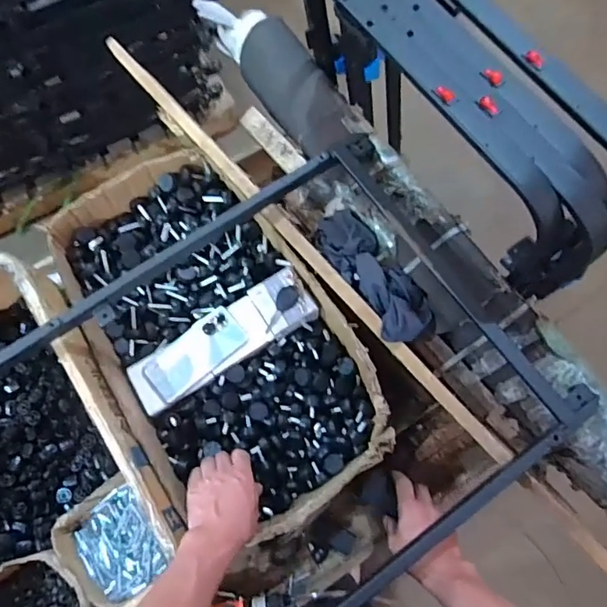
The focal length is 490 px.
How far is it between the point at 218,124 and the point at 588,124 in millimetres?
1395

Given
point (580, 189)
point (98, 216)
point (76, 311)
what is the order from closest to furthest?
1. point (580, 189)
2. point (76, 311)
3. point (98, 216)

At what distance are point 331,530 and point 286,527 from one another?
0.194 m

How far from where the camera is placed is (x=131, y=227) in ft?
2.789

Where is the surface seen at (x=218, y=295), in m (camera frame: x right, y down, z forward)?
(-0.144, -0.014, 0.832)

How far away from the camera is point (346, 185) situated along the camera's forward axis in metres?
0.737

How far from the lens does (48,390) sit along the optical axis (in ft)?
2.477

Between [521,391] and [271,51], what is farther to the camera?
[271,51]

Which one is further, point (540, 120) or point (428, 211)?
point (428, 211)

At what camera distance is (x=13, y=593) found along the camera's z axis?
2.295 feet

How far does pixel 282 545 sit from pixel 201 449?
216 millimetres

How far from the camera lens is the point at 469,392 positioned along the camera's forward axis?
671 mm

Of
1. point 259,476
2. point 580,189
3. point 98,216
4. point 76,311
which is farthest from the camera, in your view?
point 98,216

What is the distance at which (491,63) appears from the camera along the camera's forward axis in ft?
1.863

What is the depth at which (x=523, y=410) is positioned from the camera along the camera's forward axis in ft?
2.156

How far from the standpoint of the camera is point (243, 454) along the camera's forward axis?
2.267 feet

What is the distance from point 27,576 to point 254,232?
60.6 cm

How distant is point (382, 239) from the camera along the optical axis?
2.337 ft

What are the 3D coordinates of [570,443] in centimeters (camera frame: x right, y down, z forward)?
(34.2, 17.9, 63.0)

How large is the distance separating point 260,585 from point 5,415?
0.474 meters

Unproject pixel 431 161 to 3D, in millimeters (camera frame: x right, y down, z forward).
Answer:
(442, -487, 1694)

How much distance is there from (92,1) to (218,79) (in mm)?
477

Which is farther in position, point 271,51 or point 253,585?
point 271,51
